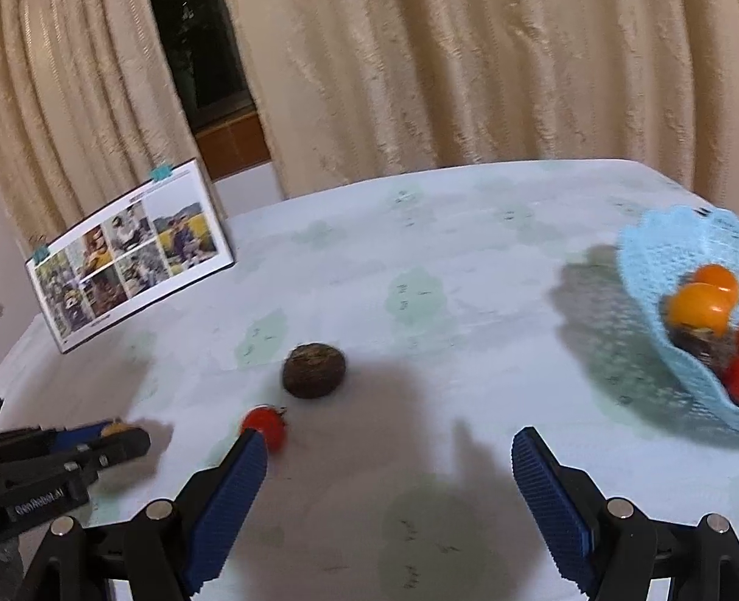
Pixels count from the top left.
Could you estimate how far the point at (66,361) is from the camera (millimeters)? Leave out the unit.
373
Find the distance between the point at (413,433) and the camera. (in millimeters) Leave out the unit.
184
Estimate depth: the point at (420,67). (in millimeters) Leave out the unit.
620
